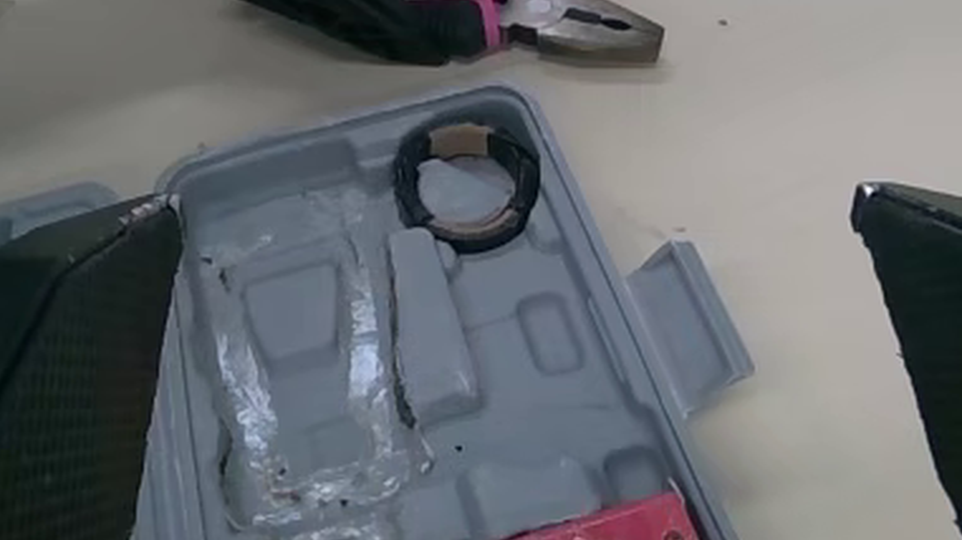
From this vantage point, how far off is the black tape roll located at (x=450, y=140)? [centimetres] 30.9 centimetres.
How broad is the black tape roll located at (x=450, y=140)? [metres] 0.045 metres.
